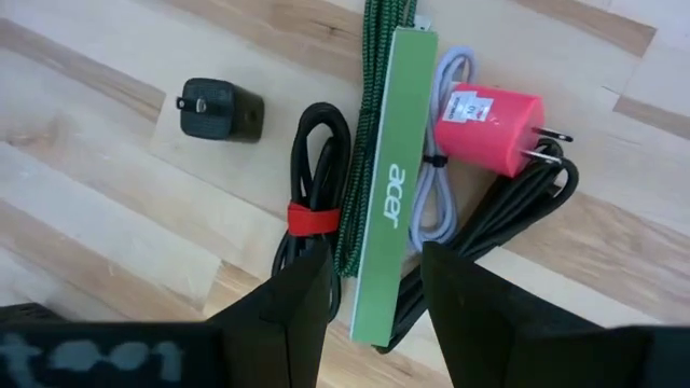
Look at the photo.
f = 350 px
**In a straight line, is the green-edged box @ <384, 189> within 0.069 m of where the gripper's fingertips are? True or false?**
True

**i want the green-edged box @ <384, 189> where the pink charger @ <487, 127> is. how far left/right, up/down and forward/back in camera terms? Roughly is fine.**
0.05 m to the right, then 0.03 m up, then 0.03 m forward

